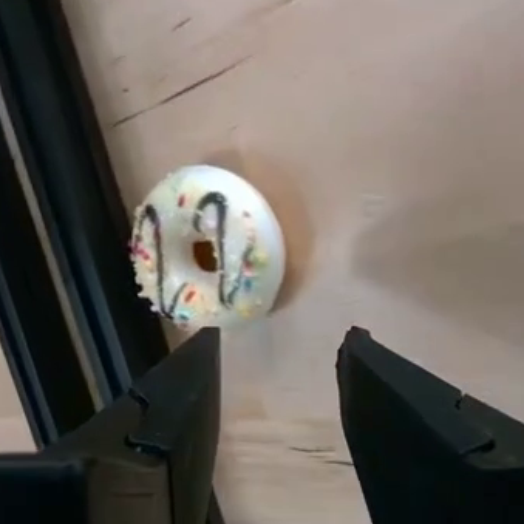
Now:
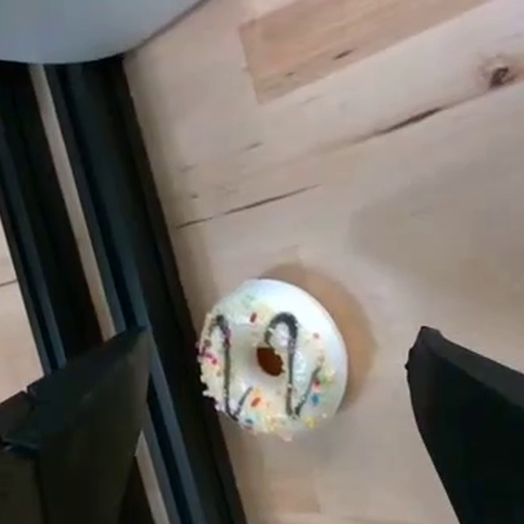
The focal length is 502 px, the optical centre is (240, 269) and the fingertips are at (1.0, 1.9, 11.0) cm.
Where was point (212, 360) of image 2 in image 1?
[144, 256]
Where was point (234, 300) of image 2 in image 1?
[163, 187]
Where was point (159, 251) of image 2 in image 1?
[93, 156]
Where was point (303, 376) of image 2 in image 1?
[234, 259]
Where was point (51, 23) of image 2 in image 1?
out of view
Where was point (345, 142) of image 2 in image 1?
[273, 4]
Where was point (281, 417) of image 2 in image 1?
[216, 309]
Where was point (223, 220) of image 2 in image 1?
[156, 111]
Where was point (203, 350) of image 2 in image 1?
[135, 247]
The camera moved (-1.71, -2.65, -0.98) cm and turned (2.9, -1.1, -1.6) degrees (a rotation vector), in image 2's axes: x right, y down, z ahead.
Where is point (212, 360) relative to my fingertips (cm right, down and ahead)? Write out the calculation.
Same point in image 1: (144, 256)
Lens distortion: small
With the camera's turn undone = (144, 256) rotated by (-2.9, 1.1, 1.6) degrees = (154, 279)
Disparity in y = 279 - 360 = -81 px
Pixels from centre = 279 - 269 = 10 px
Depth = (focal length × move down - pixels from centre × move ahead) / disparity = (502 × (-2.65) - 10 × (-0.98)) / (-81) = (-1330.3 - (-9.8)) / (-81) = -1320.5 / (-81) = 16.3 cm
Right of the camera = (x - centre x) × depth / focal length = (212 - 240) × 16.3 / 502 = -0.9 cm
Down from the camera = (y - centre y) × depth / focal length = (360 - 269) × 16.3 / 502 = 3.0 cm
From the fingertips = (right, down, depth) - fingertips = (-0.9, 3.0, 16.3) - (1.0, 1.9, 11.0) = (-1.9, 1.1, 5.3) cm
Between the fingers? no
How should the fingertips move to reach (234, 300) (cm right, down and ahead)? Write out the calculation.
Same point in image 1: (163, 187)
Lens distortion: small
With the camera's turn undone = (163, 187) rotated by (-2.9, 1.1, 1.6) degrees = (175, 211)
Disparity in y = 211 - 300 = -89 px
Pixels from centre = 211 - 269 = -58 px
Depth = (focal length × move down - pixels from centre × move ahead) / disparity = (502 × (-2.65) - (-58) × (-0.98)) / (-89) = (-1330.3 - 56.84) / (-89) = -1387.14 / (-89) = 15.6 cm
Right of the camera = (x - centre x) × depth / focal length = (234 - 240) × 15.6 / 502 = -0.2 cm
Down from the camera = (y - centre y) × depth / focal length = (300 - 269) × 15.6 / 502 = 1.0 cm
From the fingertips = (right, down, depth) - fingertips = (-0.2, 1.0, 15.6) - (1.0, 1.9, 11.0) = (-1.2, -0.9, 4.6) cm
Between the fingers? no
